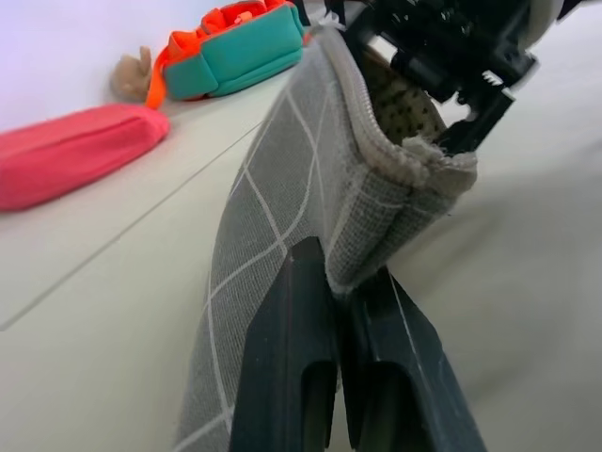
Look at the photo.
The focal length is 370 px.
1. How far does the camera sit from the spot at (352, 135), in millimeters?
around 62 mm
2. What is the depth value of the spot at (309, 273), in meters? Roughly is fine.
around 0.07 m
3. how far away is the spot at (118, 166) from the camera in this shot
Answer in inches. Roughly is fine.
around 16 in
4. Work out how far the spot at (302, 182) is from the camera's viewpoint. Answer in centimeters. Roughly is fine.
around 11 cm
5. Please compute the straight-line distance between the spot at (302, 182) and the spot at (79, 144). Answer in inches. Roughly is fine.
around 15 in
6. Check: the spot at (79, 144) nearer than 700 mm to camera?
yes
